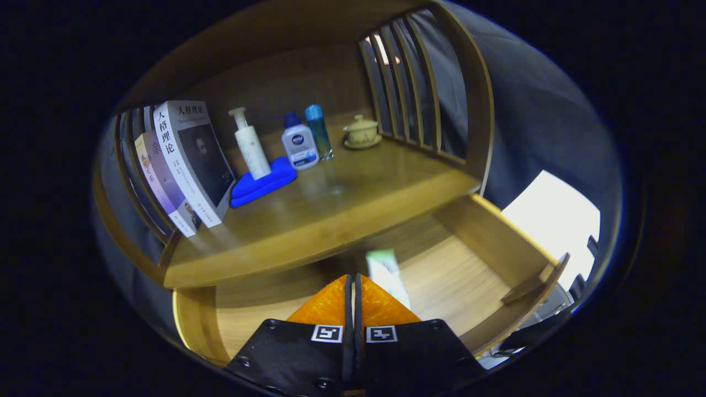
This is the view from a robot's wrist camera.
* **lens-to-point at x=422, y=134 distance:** 31 cm.
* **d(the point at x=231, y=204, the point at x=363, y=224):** 24 cm.
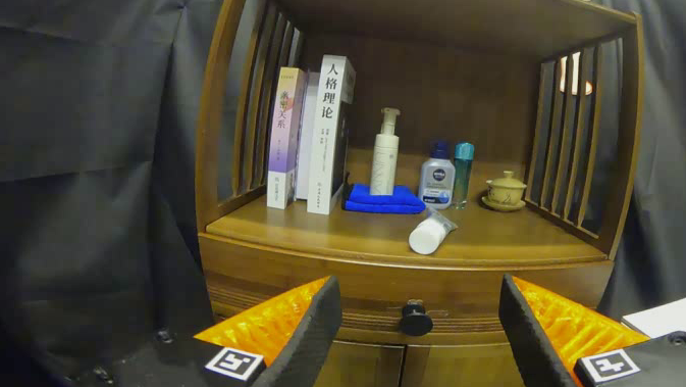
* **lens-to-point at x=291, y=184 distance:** 53 cm.
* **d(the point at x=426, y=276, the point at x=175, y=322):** 98 cm.
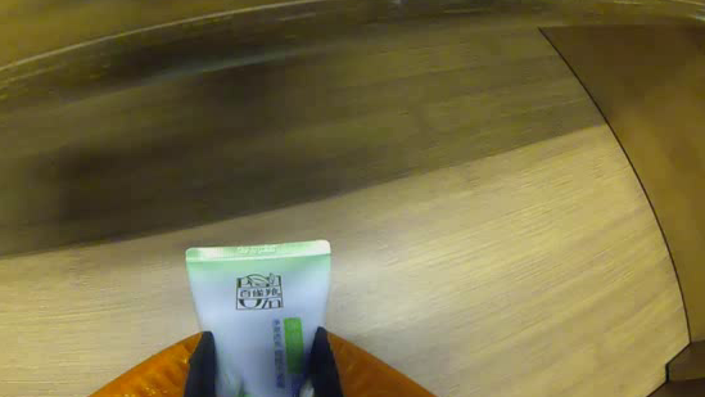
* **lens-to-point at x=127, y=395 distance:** 9 cm.
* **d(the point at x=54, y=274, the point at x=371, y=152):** 15 cm.
